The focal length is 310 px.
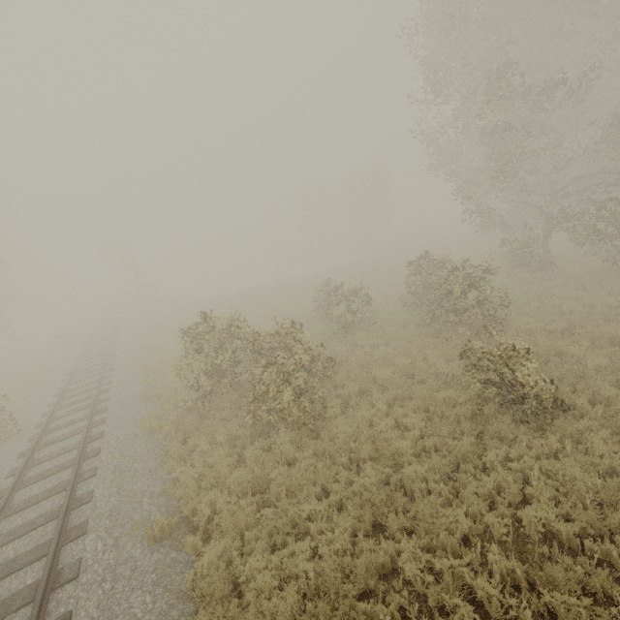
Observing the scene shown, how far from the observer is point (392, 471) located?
699 centimetres

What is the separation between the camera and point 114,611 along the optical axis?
5133 mm

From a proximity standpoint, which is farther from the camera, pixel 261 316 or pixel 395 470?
pixel 261 316

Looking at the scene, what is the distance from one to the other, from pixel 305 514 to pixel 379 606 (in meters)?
1.99

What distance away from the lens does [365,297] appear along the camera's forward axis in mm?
15414

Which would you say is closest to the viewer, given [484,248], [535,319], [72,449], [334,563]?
[334,563]

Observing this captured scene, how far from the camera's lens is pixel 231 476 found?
293 inches

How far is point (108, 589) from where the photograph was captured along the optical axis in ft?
17.9

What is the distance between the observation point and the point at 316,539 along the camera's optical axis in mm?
5988

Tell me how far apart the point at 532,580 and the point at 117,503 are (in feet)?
27.7

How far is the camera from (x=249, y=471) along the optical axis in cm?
744

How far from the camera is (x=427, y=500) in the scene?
6.06 meters

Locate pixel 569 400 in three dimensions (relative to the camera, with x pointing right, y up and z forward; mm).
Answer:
(6707, -2344, 8023)

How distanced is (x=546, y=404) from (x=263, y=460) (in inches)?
278

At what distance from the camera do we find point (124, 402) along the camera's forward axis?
12.6m

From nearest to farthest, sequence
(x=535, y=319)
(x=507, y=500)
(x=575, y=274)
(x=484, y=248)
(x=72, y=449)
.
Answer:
(x=507, y=500)
(x=72, y=449)
(x=535, y=319)
(x=575, y=274)
(x=484, y=248)

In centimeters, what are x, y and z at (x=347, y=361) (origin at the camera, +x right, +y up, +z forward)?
(152, -212, 1267)

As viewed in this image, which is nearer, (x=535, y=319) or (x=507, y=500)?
(x=507, y=500)

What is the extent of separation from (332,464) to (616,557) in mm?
4762

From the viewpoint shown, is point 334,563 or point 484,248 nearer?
point 334,563

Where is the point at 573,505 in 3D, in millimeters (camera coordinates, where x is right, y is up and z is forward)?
(4484, -3328, 5285)
